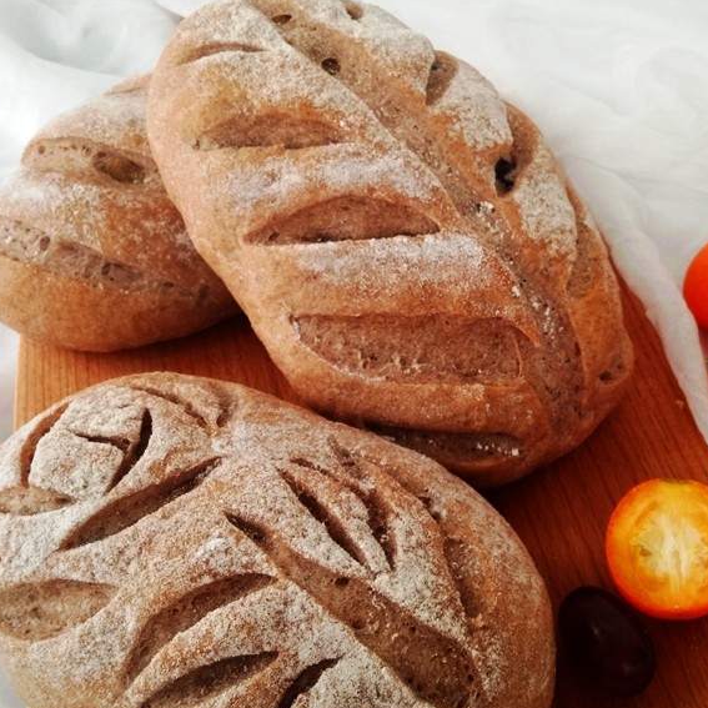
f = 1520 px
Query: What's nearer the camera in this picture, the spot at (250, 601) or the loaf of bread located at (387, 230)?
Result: The closer one is the spot at (250, 601).
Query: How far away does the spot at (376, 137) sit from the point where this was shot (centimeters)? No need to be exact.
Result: 39 centimeters or so.
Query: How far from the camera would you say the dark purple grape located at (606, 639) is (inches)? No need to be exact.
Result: Roughly 14 inches from the viewpoint.
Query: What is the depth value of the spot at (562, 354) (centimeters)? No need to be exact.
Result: 39 centimeters, roughly.
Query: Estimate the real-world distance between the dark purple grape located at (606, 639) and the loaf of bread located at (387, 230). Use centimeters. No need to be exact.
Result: Around 12 centimeters.
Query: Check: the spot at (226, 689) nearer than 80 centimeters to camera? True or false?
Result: True
